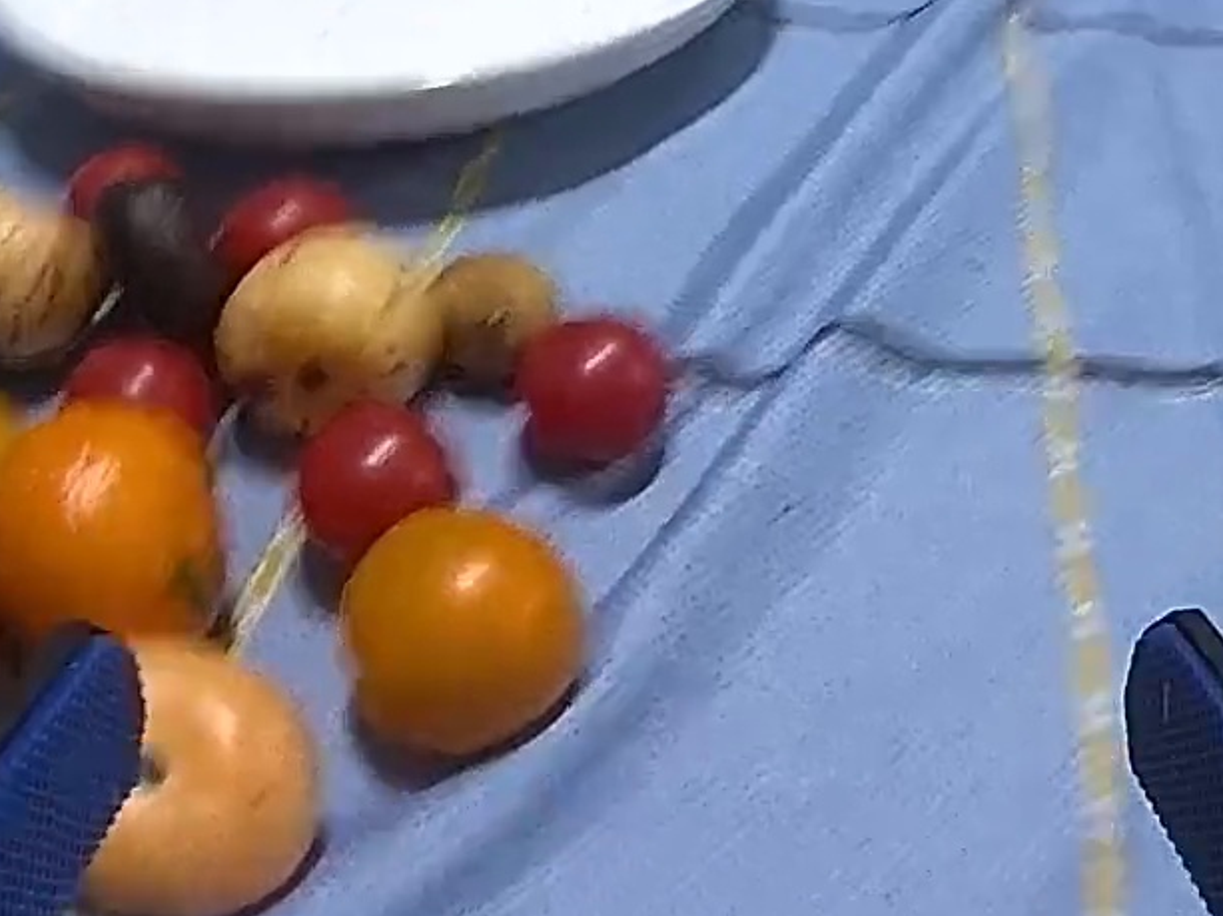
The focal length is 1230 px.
If the orange tomato at (x=459, y=601) tows the large orange at (x=94, y=521) behind it, which way is the pair heading in the image, right or left?
right
After rotating the image 360 degrees, does the orange tomato at (x=459, y=601) appear to the left of the large orange at (x=94, y=521)?
no
